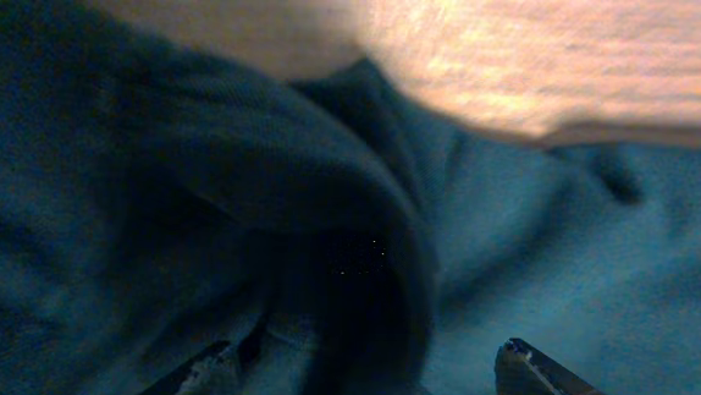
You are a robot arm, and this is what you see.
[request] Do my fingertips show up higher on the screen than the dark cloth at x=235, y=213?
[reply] no
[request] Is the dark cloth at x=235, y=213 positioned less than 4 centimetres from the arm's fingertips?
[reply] no
